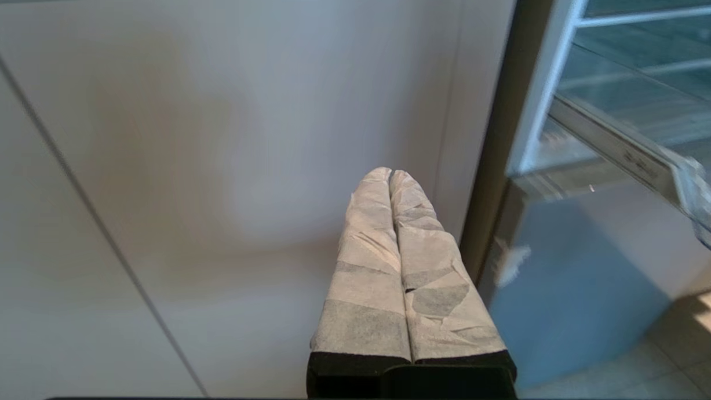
Operator: Okay, the cabinet door at (215, 164) versus the surface at (680, 265): which one's closer to the camera?
Robot: From the camera's viewpoint, the closer of the cabinet door at (215, 164) and the surface at (680, 265) is the cabinet door at (215, 164).
Operator: Checking: how far is the surface at (589, 253) from my camera right now? Round it.
Robot: The distance from the camera to the surface at (589, 253) is 68 cm.
Operator: distance camera the surface at (410, 135)
Round it.
Robot: The camera sees the surface at (410, 135) at a depth of 50 cm.
Operator: What's the 3D distance the surface at (301, 222) to the cabinet door at (215, 164)? Round it.
Robot: Going straight from the surface at (301, 222) to the cabinet door at (215, 164) covers 15 cm.
Operator: I need to know: is the surface at (301, 222) over 20 cm from the camera? (yes/no)
Robot: Yes
